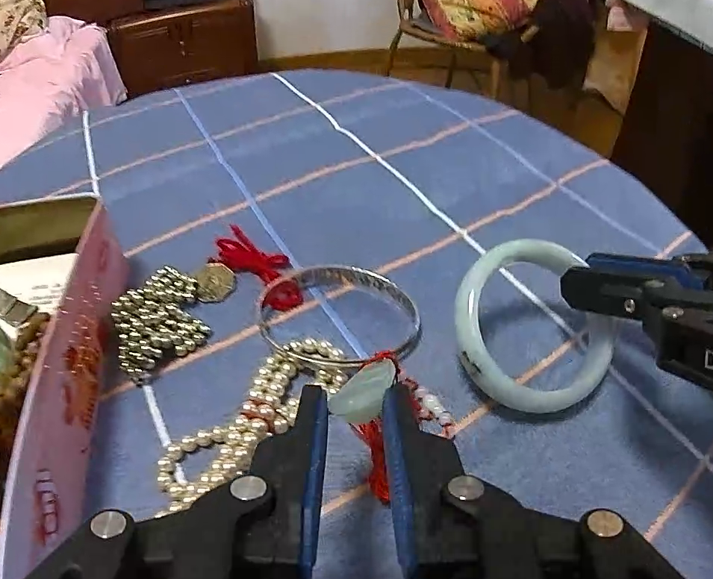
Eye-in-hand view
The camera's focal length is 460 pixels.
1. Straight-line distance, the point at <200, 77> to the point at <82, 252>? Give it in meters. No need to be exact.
That's roughly 1.56m.
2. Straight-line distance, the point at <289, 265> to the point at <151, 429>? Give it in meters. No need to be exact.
That's roughly 0.11m.
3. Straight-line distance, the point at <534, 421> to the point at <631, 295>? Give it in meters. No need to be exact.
That's roughly 0.06m.
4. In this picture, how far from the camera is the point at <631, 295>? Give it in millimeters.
It's about 150mm away.
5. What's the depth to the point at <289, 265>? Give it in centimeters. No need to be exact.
23cm.
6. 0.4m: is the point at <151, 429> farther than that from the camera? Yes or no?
no
